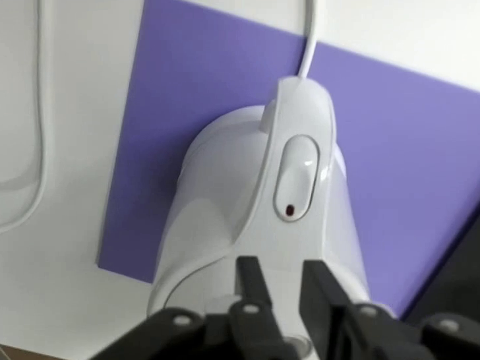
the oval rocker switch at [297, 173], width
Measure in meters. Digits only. 0.017
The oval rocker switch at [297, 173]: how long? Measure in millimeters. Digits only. 39
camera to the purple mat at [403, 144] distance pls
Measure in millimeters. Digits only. 371
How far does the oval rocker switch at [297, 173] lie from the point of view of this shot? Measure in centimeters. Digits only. 21.7
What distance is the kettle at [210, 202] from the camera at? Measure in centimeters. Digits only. 27.4
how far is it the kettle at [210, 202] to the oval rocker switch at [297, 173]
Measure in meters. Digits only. 0.069
